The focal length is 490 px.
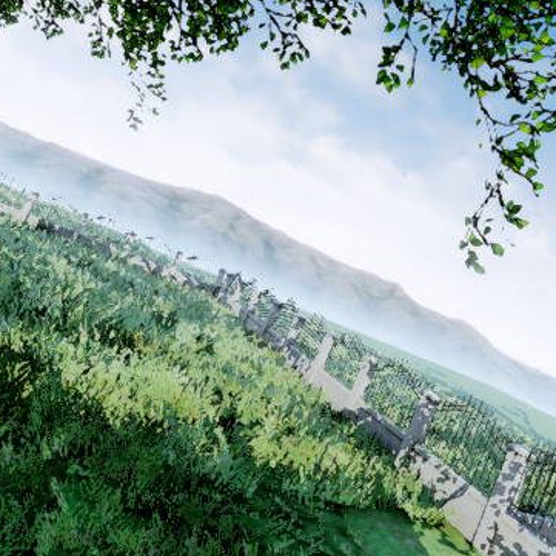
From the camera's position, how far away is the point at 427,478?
12051mm

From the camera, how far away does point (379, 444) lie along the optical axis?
551 inches

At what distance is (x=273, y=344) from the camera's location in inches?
927

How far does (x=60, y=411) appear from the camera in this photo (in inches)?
341

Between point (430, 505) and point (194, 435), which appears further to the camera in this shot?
point (430, 505)

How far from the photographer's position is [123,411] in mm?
9202

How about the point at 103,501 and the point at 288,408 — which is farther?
the point at 288,408

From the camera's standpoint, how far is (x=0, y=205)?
104 feet

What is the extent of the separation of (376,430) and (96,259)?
20.2m

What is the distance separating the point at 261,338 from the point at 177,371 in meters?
12.3

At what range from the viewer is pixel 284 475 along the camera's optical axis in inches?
397

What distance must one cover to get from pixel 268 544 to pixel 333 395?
10.3m

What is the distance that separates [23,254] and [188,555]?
16.7 meters

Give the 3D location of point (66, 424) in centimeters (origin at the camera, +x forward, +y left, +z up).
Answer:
(851, 324, -229)

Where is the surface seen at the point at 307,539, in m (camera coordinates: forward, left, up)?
(7.87, -0.52, -4.07)

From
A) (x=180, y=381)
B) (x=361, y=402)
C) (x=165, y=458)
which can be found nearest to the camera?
(x=165, y=458)

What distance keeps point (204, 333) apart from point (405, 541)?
12.7 metres

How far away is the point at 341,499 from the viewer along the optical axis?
9721 millimetres

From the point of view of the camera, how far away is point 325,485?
9.87m

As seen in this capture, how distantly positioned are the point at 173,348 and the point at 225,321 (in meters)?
9.48

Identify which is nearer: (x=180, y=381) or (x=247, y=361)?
(x=180, y=381)

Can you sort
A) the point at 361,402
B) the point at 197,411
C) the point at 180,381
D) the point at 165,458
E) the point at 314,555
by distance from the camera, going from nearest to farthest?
1. the point at 314,555
2. the point at 165,458
3. the point at 197,411
4. the point at 180,381
5. the point at 361,402

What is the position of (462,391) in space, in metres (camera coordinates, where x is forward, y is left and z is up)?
(50.44, -19.85, -12.08)
